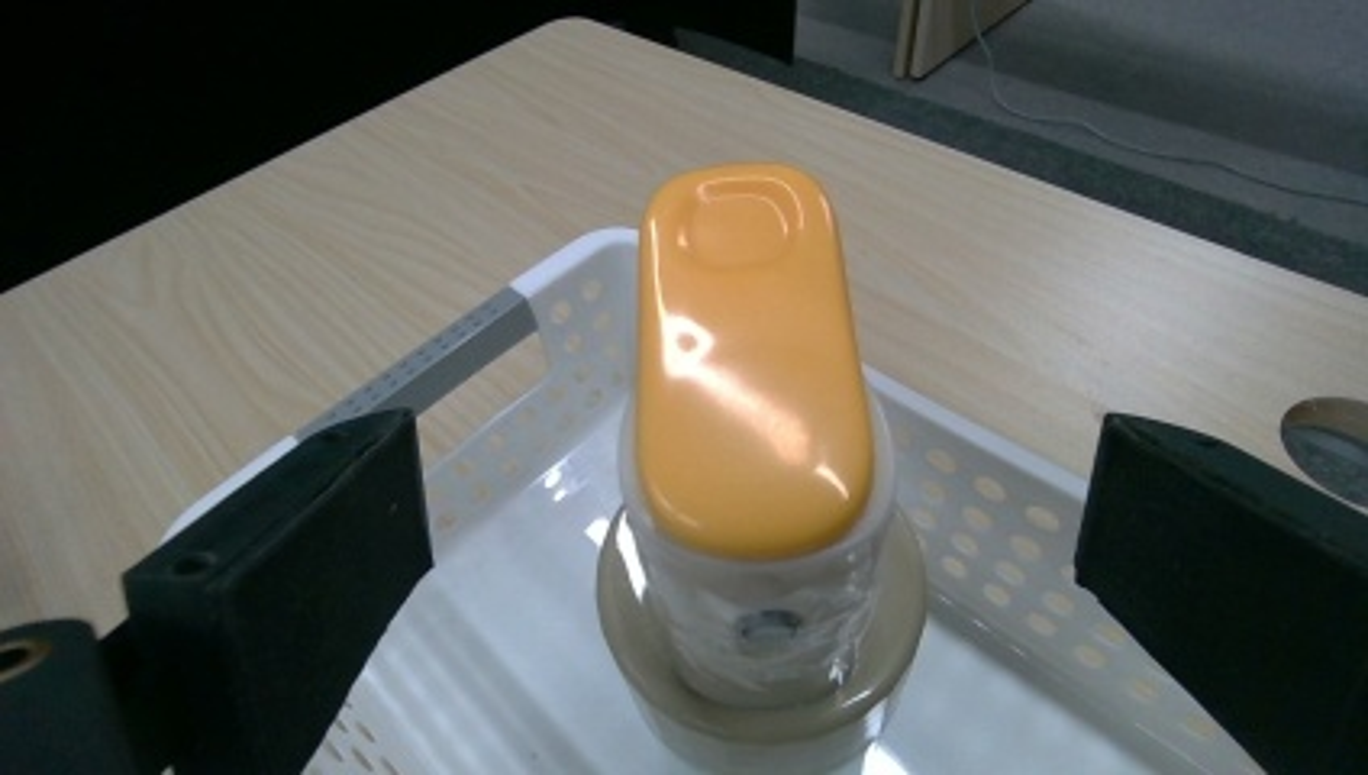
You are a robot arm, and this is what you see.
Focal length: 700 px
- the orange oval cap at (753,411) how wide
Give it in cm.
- 2.5cm.
